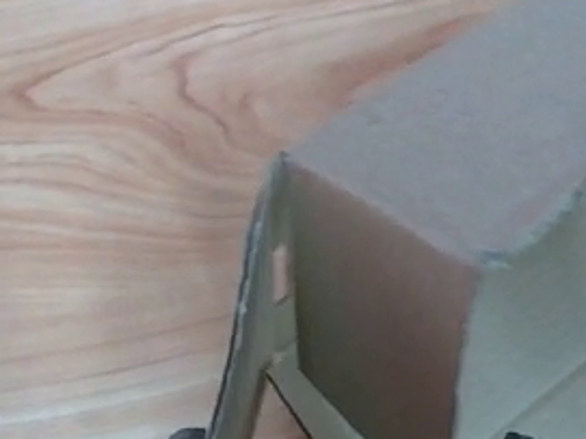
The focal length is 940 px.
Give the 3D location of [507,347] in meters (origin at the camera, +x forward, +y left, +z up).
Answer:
(0.239, -0.056, -0.033)

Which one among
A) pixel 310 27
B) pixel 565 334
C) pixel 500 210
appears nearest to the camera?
pixel 500 210

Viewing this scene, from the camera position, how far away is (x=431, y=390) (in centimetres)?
13.0

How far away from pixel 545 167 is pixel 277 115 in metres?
0.139

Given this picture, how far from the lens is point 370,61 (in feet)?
0.857

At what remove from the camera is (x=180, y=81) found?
0.256 m

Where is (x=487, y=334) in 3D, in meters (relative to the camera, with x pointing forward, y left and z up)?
(0.239, -0.051, -0.030)

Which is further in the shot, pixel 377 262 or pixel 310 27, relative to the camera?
pixel 310 27

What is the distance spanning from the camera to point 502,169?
0.414 feet

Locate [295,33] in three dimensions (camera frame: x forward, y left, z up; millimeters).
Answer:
(262, -1, 49)

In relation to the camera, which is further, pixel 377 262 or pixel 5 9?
pixel 5 9

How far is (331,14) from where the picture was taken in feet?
0.865

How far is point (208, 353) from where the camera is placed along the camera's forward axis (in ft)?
0.787

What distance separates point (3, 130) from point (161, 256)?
0.051m

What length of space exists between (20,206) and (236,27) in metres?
0.074

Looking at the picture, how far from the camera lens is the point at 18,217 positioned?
0.245 m

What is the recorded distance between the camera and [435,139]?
135 millimetres

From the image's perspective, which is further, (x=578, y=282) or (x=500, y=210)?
(x=578, y=282)

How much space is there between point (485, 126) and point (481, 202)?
0.052ft

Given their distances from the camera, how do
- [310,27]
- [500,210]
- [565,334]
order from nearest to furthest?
[500,210] → [565,334] → [310,27]

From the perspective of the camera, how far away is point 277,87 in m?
0.258

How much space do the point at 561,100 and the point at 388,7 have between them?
139mm

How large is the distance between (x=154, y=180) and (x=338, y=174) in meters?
0.121
